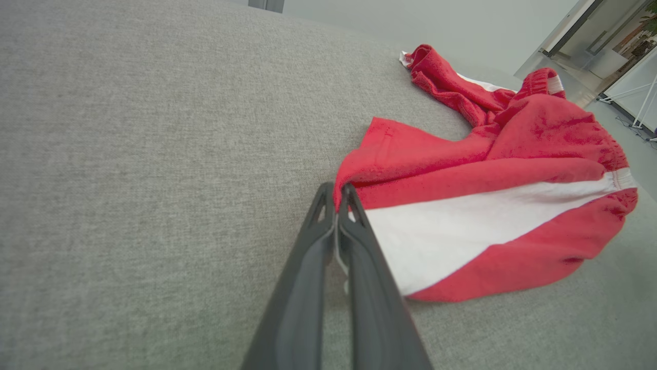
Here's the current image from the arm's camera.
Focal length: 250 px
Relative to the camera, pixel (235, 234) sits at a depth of 112 millimetres.
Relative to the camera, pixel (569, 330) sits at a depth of 149 millimetres.
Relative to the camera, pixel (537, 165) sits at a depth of 180 millimetres.
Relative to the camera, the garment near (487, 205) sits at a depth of 167 millimetres.
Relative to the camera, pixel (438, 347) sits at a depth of 116 millimetres.
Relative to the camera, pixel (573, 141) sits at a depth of 214 millimetres.
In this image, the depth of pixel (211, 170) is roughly 126 millimetres.
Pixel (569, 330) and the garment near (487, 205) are 92 millimetres apart.
